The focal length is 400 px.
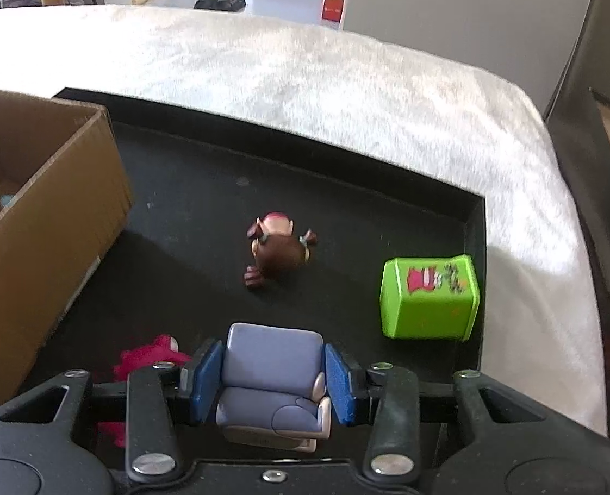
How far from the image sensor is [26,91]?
1.248ft

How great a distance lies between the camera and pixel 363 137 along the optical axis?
1.262 ft

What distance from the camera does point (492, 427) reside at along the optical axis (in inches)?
2.57

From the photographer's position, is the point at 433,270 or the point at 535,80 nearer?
the point at 433,270

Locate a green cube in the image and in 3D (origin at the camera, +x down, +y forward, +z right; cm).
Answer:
[429, 296], at (2.5, 20.5, 6.5)

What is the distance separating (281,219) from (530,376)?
0.628ft

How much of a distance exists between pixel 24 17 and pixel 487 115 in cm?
86.9

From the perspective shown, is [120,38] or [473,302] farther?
[120,38]

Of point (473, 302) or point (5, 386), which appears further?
point (473, 302)

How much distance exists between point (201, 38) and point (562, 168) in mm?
550

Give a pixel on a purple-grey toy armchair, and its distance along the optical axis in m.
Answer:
(272,381), 0.123 m

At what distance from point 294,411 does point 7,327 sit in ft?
0.456

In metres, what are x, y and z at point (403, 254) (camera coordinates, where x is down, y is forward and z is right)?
(0.004, 0.277, 0.069)

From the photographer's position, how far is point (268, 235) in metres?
0.238

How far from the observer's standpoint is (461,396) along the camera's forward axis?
0.080 metres

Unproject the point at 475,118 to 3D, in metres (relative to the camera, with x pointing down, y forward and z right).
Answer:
(-0.154, 0.438, 0.207)

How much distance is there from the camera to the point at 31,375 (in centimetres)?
17.9

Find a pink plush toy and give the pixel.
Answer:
(149, 358)

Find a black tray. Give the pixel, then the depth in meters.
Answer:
[316, 175], 0.315 meters

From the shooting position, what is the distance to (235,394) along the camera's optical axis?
122 mm

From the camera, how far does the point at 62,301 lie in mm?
188
